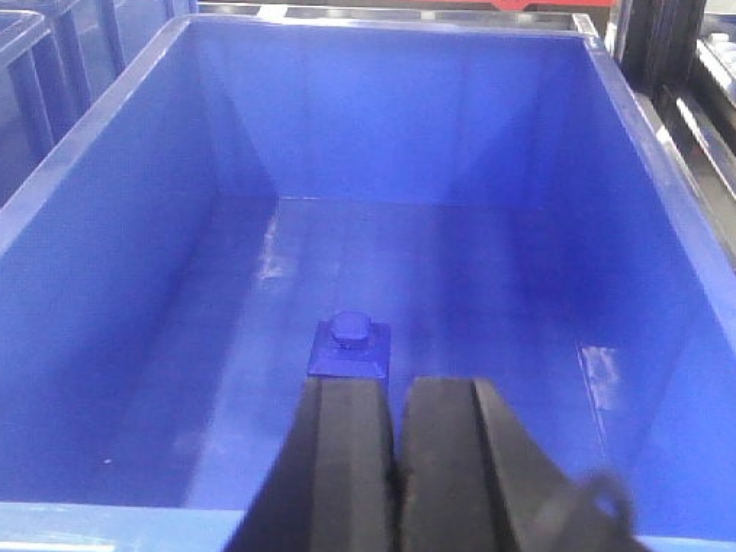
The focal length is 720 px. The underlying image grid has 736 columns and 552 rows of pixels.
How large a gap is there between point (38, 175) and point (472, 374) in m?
0.298

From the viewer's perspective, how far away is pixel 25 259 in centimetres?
35.2

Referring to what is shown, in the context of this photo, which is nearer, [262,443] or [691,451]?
[691,451]

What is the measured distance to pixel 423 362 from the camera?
507 millimetres

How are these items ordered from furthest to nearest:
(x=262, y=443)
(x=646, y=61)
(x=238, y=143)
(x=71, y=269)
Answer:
(x=646, y=61) → (x=238, y=143) → (x=262, y=443) → (x=71, y=269)

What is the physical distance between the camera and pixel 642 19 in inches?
32.75

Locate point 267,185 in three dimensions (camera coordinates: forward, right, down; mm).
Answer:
(662, -92, -84)

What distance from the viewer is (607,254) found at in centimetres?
46.3

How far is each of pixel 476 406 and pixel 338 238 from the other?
1.709 ft

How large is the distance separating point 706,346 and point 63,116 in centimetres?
54.5

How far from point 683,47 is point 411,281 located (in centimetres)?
50.4

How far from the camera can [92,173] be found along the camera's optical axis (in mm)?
417

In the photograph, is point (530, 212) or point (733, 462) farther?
point (530, 212)

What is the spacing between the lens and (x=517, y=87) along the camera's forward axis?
1.939ft

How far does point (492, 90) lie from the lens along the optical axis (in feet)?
1.949

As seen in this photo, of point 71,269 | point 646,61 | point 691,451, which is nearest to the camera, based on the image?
point 691,451

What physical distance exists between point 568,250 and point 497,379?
0.132 meters

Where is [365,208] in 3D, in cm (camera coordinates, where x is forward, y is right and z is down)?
(65.6, -0.3, -6.2)

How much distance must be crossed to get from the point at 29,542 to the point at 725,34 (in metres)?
1.073

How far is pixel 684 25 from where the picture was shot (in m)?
0.821

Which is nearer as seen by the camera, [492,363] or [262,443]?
[262,443]

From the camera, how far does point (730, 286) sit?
0.316 metres

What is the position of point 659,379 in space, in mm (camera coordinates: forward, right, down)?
(366, 149, 53)
